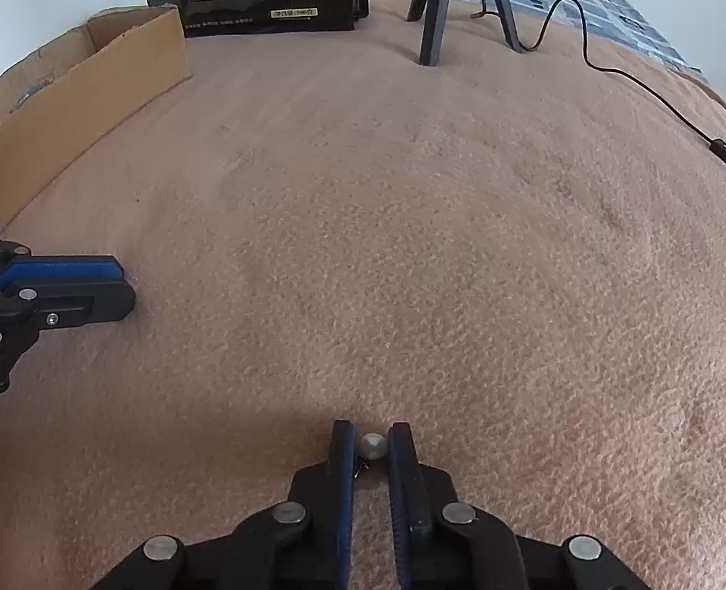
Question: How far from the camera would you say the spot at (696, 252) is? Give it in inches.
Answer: Roughly 6.6 in.

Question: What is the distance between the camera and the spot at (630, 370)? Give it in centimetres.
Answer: Somewhere near 13.1 cm.

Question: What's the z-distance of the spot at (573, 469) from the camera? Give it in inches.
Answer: It's roughly 4.4 in from the lens.

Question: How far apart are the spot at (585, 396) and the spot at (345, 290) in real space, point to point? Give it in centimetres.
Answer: It comes to 9.5 cm.

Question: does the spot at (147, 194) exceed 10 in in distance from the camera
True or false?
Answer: false

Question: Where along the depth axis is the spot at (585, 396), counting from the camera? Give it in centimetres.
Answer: It's 12.6 cm away.

